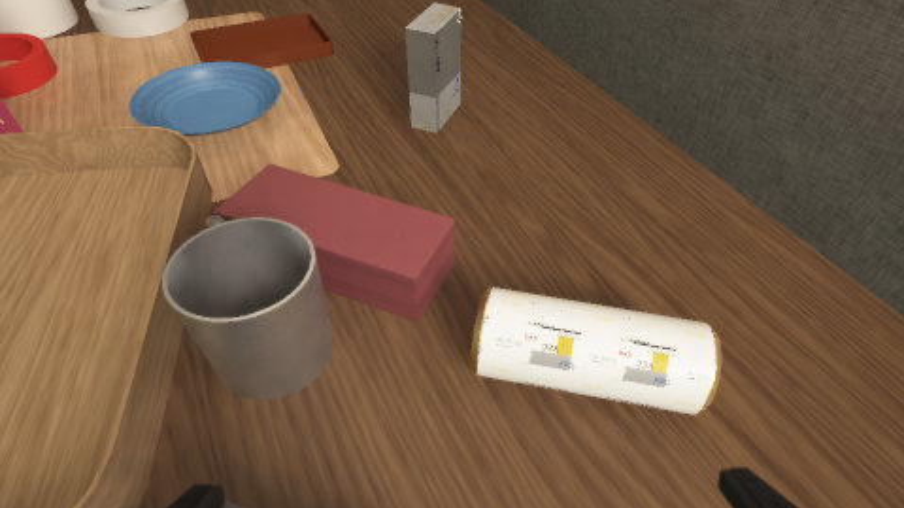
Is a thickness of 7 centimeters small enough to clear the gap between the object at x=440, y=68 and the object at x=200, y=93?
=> Yes.
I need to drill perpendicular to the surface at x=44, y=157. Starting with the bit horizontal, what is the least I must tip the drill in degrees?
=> Around 0 degrees.
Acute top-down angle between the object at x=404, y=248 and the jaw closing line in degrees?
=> Around 24 degrees.
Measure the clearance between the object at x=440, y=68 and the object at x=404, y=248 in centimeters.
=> Around 15 centimeters.
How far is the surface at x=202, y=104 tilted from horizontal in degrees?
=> Around 0 degrees.
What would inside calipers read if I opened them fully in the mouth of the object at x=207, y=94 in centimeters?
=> Around 13 centimeters.
